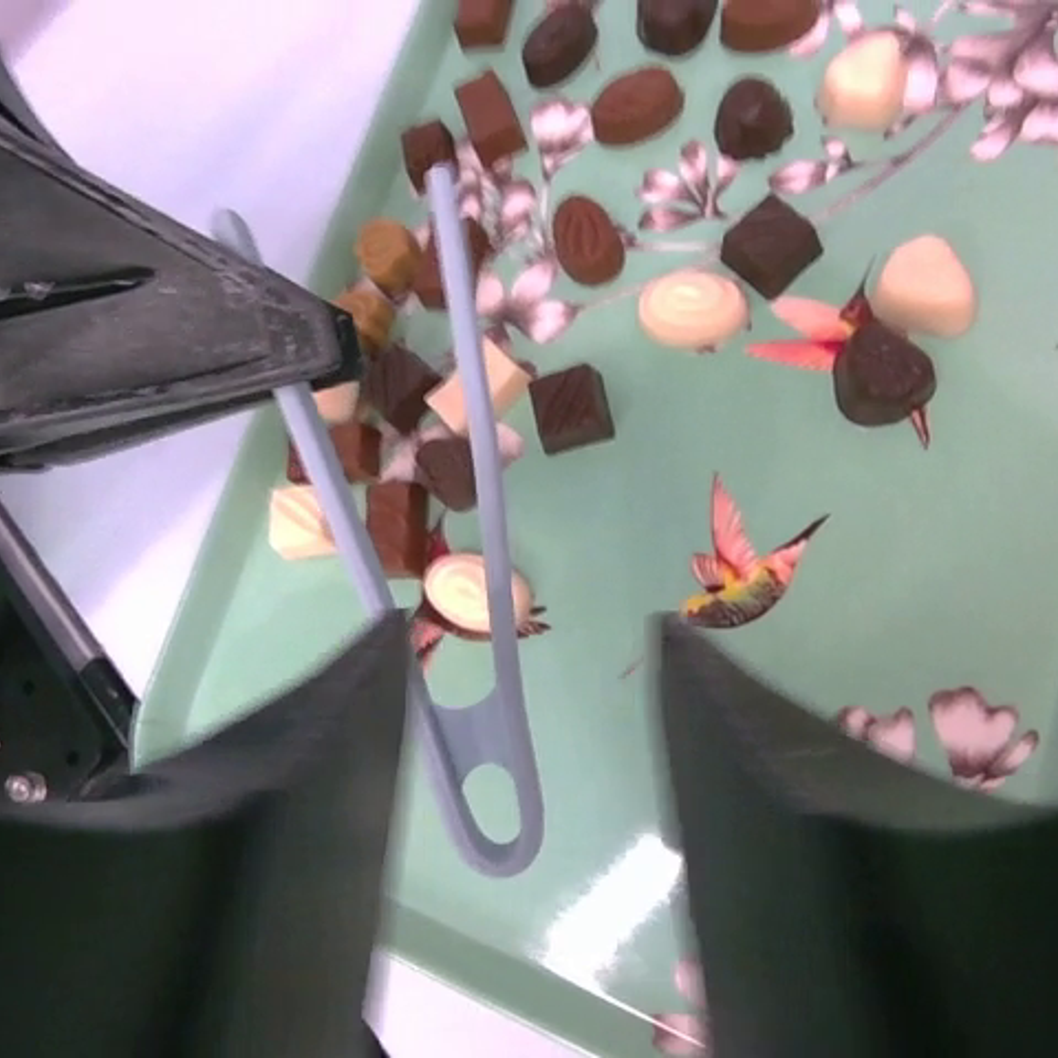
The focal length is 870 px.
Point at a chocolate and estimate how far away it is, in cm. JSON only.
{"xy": [772, 243], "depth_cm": 29.3}
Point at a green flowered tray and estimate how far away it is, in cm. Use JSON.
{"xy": [957, 611], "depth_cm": 26.2}
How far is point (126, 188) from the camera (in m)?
0.422
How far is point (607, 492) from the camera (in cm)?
30.4
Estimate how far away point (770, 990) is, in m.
0.076
